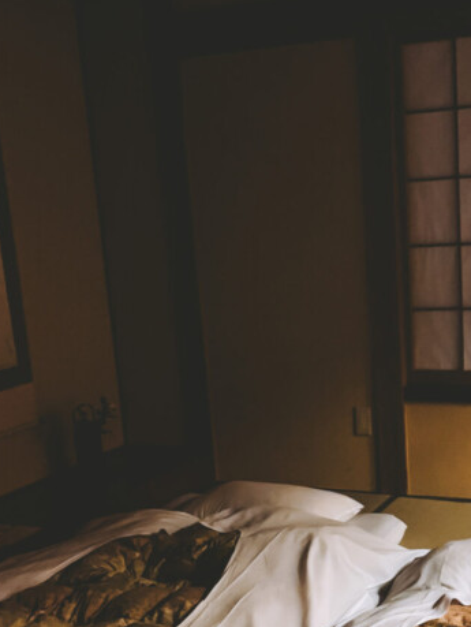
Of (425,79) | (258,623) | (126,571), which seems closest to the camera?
(258,623)

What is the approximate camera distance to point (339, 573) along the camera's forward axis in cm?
296

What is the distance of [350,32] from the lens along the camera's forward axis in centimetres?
473

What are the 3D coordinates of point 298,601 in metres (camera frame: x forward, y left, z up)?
(2.79, -0.17, -0.80)

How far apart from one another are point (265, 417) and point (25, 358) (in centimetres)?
121

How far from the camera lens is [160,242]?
210 inches

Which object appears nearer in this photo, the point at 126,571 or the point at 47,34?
the point at 126,571

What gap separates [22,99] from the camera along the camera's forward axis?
16.5 ft

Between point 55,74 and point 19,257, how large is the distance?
94 cm

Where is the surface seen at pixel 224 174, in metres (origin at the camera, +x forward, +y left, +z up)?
(5.16, 0.05, 0.66)

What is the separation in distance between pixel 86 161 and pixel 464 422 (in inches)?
91.5

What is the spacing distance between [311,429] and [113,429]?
1131 millimetres

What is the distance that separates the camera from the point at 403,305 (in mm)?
4801

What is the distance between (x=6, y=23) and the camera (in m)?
4.96

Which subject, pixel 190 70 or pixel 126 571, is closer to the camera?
pixel 126 571

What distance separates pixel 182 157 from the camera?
524 cm

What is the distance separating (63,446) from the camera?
5.13 metres

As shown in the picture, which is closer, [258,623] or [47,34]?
[258,623]

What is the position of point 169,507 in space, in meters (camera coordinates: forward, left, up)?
(3.78, 0.24, -0.72)

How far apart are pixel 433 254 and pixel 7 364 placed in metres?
2.01

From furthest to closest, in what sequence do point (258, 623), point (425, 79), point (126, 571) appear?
point (425, 79) → point (126, 571) → point (258, 623)

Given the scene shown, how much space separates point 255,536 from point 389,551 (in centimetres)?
45

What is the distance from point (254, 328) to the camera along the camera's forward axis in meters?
5.17
